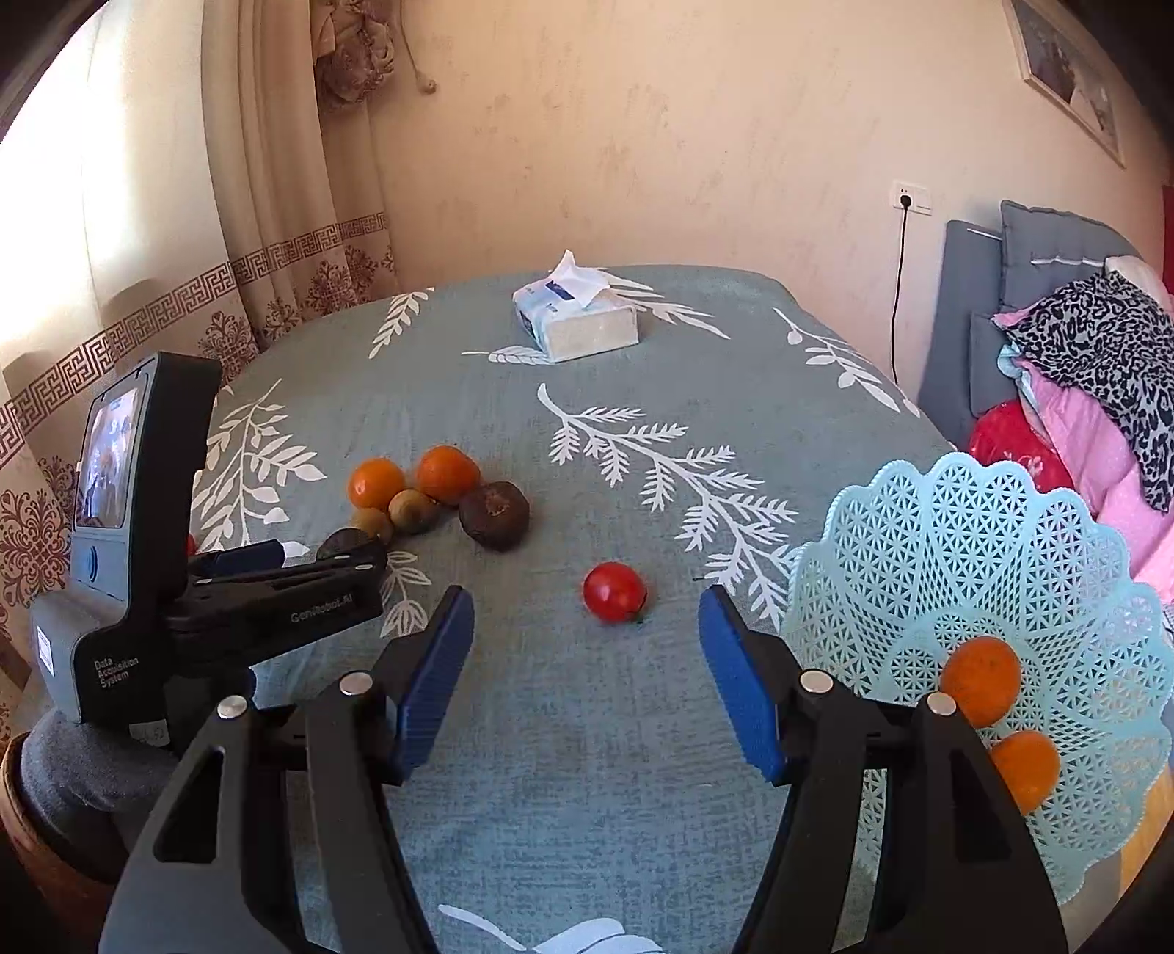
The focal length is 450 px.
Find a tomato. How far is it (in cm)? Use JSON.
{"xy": [614, 591], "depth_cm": 19.1}
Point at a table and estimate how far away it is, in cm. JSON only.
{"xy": [587, 770], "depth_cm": 14.5}
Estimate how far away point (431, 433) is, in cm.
34.0
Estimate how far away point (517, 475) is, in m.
0.290
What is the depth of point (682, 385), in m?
0.356
